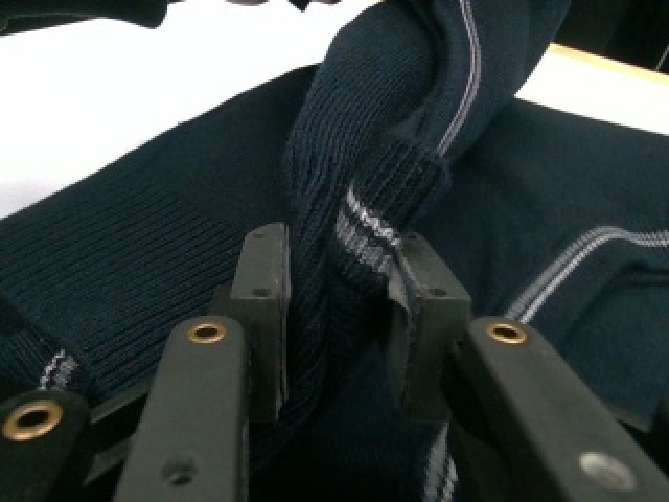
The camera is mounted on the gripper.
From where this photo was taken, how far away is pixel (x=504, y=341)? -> From the lens, pixel (x=504, y=341) is about 7.4 cm away.
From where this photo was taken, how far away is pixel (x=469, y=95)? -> From the lens, pixel (x=469, y=95) is about 13.9 cm away.
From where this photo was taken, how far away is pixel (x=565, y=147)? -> From the lens, pixel (x=565, y=147) is about 28.3 cm away.
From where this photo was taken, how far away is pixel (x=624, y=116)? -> From the lens, pixel (x=624, y=116) is about 36.2 cm away.
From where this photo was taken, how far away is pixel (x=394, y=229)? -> From the lens, pixel (x=394, y=229) is about 10.6 cm away.
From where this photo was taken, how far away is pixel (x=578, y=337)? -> From the lens, pixel (x=578, y=337) is about 18.7 cm away.
